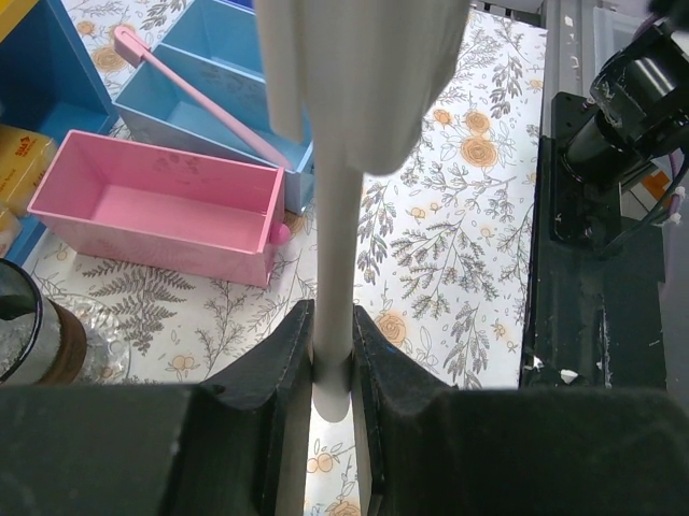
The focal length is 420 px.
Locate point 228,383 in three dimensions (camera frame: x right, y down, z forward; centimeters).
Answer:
(-2.0, 2.2, 7.8)

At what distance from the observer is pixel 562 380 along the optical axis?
356mm

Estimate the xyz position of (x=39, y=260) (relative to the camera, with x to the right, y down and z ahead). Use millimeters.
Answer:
(-248, -1, 349)

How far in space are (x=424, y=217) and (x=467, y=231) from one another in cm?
4.3

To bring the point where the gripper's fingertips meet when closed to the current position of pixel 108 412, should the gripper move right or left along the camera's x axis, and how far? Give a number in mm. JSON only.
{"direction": "left", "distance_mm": 16}

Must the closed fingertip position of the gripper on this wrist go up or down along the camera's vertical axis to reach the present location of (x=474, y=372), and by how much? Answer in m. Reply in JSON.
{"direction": "down", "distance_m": 0.074}

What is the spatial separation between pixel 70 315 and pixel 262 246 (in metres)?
0.135

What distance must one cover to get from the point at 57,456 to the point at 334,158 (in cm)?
6.8

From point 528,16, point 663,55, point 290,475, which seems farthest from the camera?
point 528,16

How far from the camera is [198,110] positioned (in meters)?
0.421

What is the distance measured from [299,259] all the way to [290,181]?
0.073m

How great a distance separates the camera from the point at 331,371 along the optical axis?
12.2 centimetres

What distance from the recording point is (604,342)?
371 millimetres

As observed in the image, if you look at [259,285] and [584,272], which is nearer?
[259,285]

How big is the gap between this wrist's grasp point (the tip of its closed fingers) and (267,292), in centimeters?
21.6

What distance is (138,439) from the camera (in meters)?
0.031

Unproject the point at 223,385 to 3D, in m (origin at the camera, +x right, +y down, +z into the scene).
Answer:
(-0.020, 0.022, 0.076)

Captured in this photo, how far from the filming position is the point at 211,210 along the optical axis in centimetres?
37.8

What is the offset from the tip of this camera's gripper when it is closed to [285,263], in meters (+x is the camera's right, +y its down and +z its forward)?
(-0.043, -0.016, 0.221)

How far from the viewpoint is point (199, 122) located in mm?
416

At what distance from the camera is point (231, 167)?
1.068ft

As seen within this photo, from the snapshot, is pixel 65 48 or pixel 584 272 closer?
pixel 65 48

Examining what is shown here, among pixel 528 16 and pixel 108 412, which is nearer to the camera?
pixel 108 412

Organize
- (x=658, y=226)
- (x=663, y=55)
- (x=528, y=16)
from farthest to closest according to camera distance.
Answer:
(x=528, y=16) > (x=658, y=226) > (x=663, y=55)

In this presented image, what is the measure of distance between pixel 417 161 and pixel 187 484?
1.397 feet

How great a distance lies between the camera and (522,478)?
2.9cm

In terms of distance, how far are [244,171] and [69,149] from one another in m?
0.133
